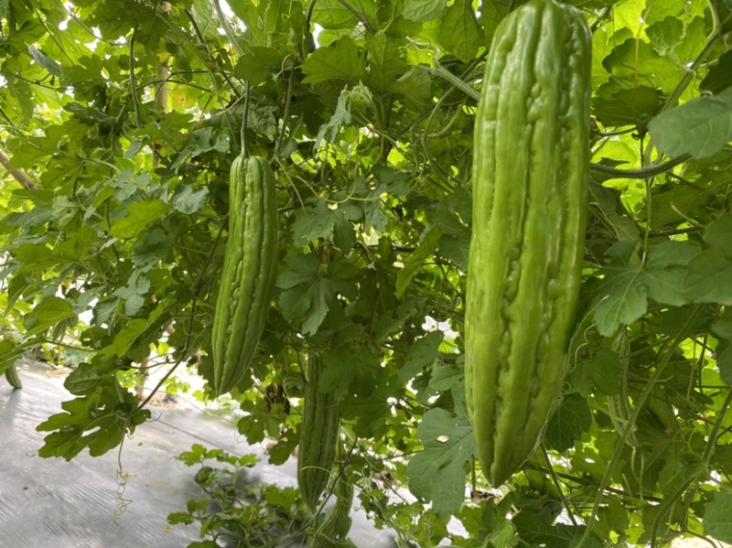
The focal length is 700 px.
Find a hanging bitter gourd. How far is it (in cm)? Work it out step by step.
Position in the image: (245, 270)
Edges: (231, 389), (258, 156)
Apparent size = sqrt((258 - 231)^2 + (389 - 156)^2) = 235 px
Real size ≈ 23.1 cm
Distance = focal length * real size / apparent size = 700 * 23.1 / 235 = 68.8 cm
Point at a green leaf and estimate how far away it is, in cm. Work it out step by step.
Position in the image: (91, 424)
Edges: (38, 450), (138, 402)
Apparent size = sqrt((138 - 38)^2 + (450 - 402)^2) = 111 px
Real size ≈ 13.7 cm
Distance = focal length * real size / apparent size = 700 * 13.7 / 111 = 86.4 cm
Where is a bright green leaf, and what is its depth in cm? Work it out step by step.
Position in the image: (441, 460)
Edges: (436, 511), (446, 411)
Apparent size = sqrt((446 - 436)^2 + (511 - 411)^2) = 100 px
Real size ≈ 8.9 cm
Distance = focal length * real size / apparent size = 700 * 8.9 / 100 = 62.3 cm
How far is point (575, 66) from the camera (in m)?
0.464
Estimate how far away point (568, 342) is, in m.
0.456
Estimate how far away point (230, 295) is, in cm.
69.0
